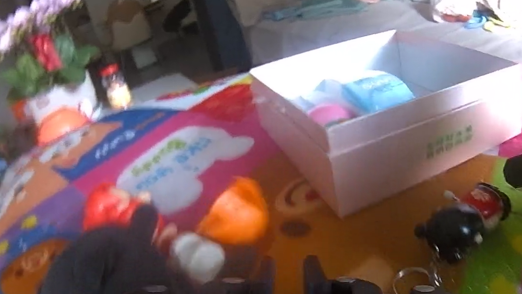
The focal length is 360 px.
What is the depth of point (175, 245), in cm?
22.5
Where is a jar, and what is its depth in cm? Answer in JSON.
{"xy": [118, 94], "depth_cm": 114.6}
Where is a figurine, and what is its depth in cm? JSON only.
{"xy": [455, 229], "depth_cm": 18.3}
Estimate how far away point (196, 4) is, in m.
2.238
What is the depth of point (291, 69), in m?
0.385
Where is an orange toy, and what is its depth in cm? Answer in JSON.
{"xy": [238, 216], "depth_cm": 24.3}
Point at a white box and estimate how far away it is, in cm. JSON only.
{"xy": [465, 107], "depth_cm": 24.4}
